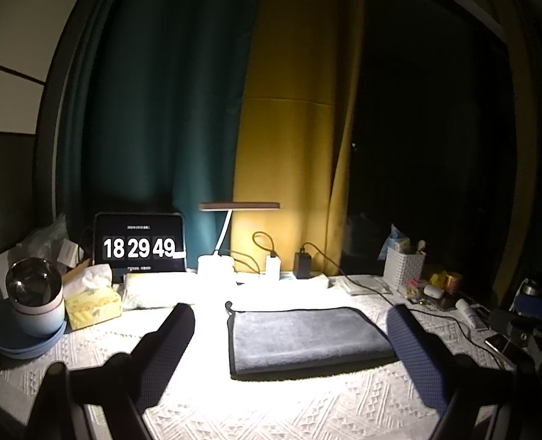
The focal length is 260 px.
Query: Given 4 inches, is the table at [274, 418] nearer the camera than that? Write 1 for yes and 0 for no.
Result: 0
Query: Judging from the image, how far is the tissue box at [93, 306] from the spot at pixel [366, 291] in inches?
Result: Approx. 26.1 inches.
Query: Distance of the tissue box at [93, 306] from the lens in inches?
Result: Approx. 14.7 inches.
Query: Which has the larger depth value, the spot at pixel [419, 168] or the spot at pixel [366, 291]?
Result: The spot at pixel [419, 168].
